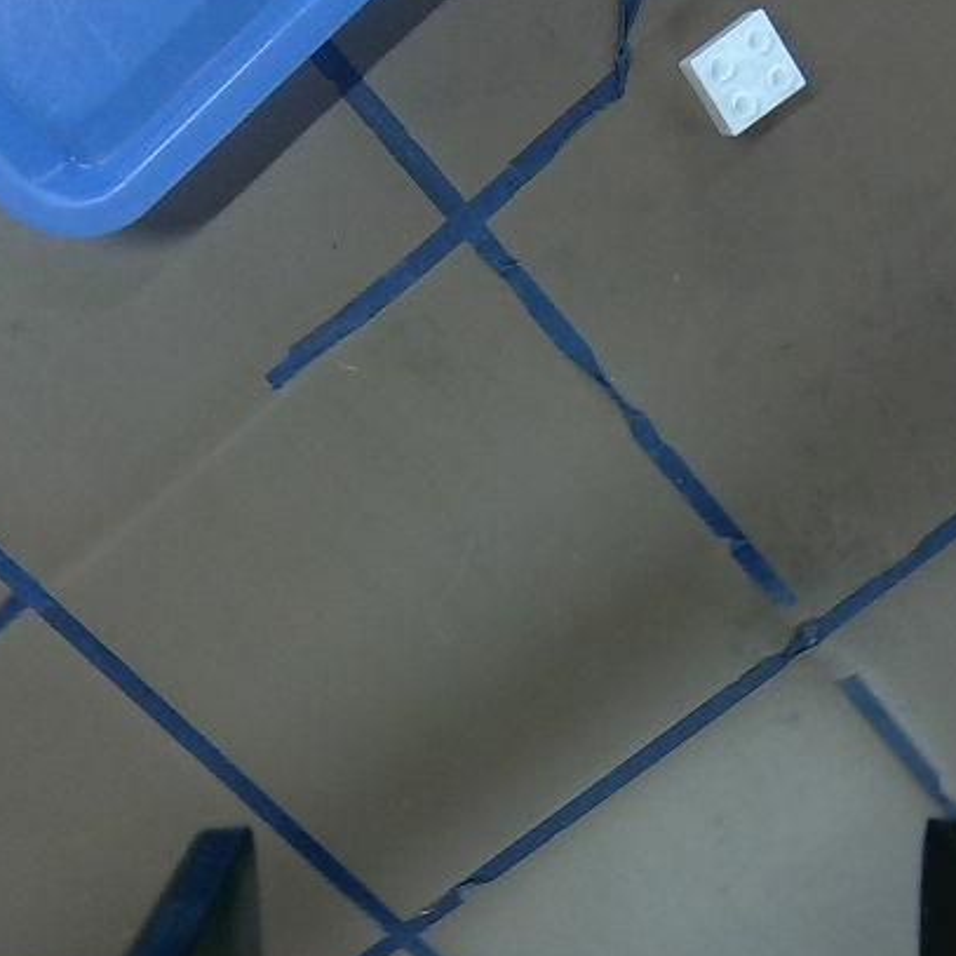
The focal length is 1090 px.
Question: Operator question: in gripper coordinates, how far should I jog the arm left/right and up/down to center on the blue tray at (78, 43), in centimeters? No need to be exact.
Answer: The alignment correction needed for the blue tray at (78, 43) in the tool frame is 17 centimeters to the left and 19 centimeters up.

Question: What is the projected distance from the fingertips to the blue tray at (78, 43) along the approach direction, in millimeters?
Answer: Ignoring sideways offset, the blue tray at (78, 43) is ahead of the fingertips along the tool axis by 254 millimeters.

